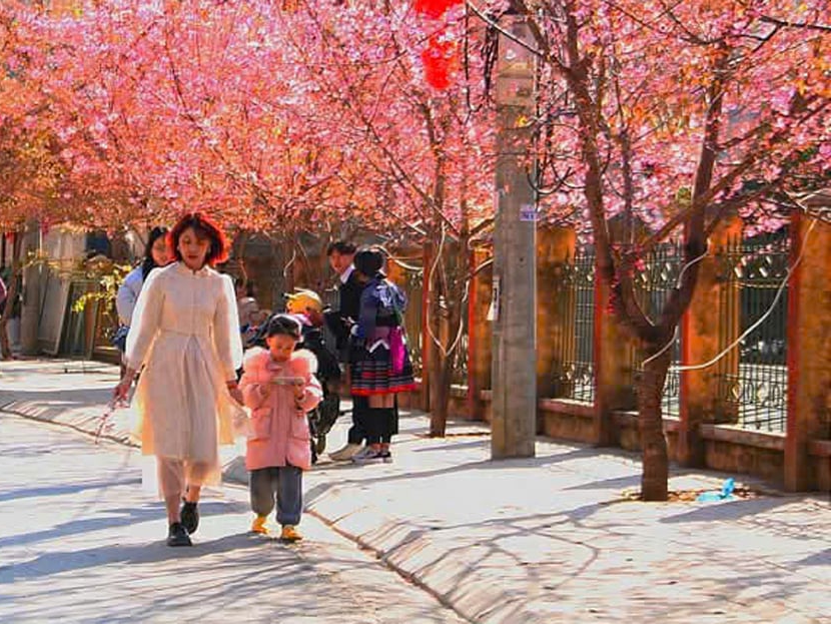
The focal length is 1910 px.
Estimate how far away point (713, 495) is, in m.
13.06
